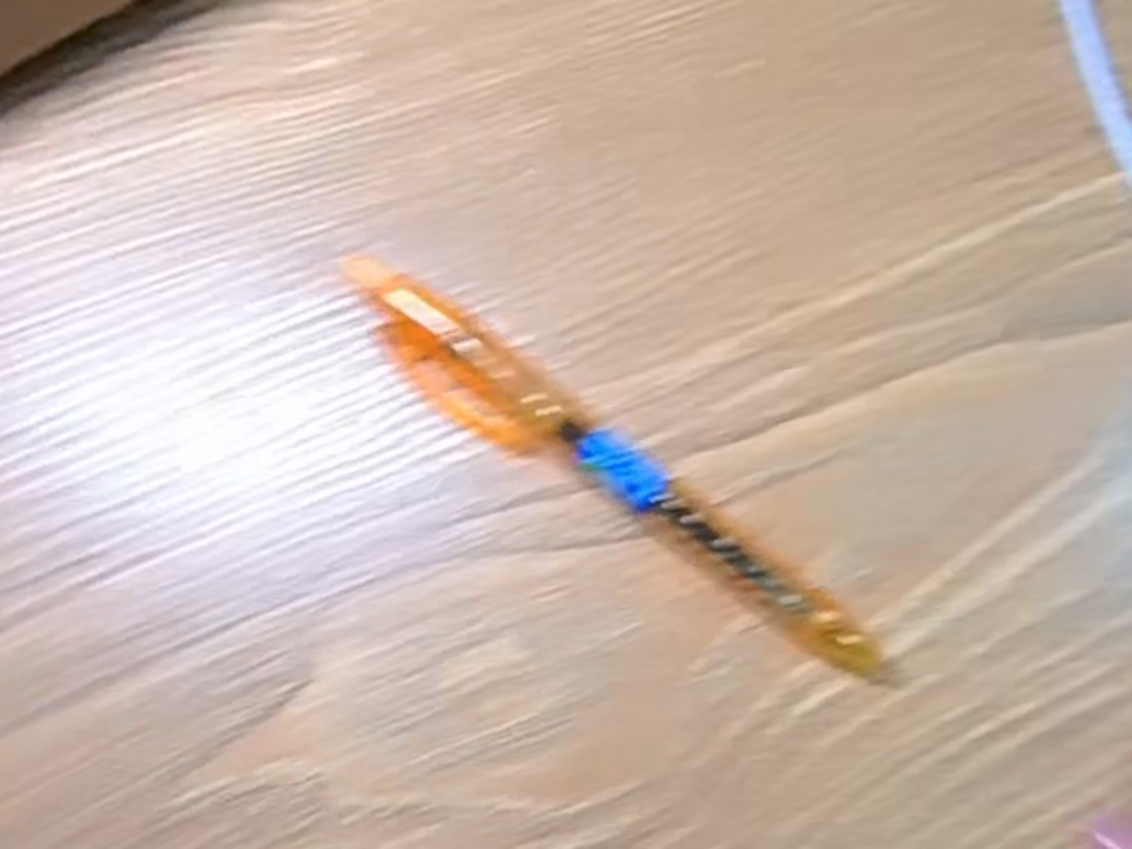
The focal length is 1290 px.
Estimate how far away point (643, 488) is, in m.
0.264
